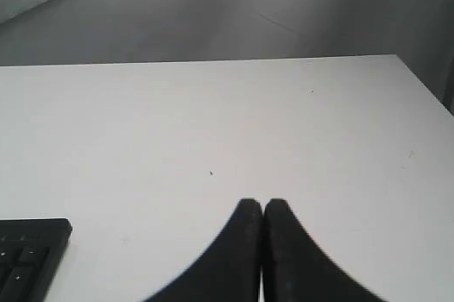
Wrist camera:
Measured left/right from the fingertips, the keyboard at (22, 249) sits eighteen centimetres to the left.
Ignoring sideways offset, the keyboard at (22, 249) is ahead of the fingertips along the approach axis by eighteen centimetres.
